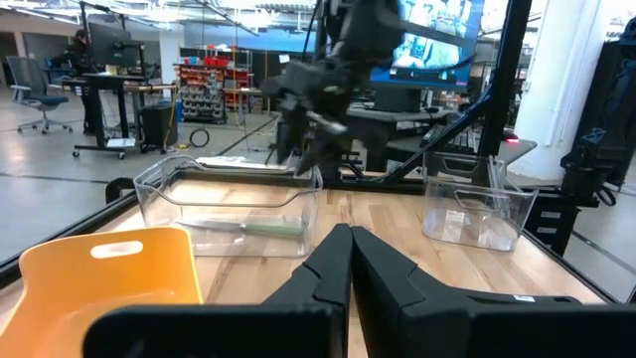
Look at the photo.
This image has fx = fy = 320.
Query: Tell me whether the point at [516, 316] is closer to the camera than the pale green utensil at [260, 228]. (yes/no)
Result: Yes.
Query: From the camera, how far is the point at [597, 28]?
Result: 2853 millimetres.
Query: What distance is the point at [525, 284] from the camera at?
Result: 363 millimetres.
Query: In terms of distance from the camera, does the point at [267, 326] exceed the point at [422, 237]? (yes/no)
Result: No.
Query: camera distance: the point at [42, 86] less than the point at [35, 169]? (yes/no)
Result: No.
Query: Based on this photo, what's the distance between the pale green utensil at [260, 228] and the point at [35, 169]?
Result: 3303 millimetres.
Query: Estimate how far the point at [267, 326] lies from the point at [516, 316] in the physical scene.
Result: 27 millimetres.
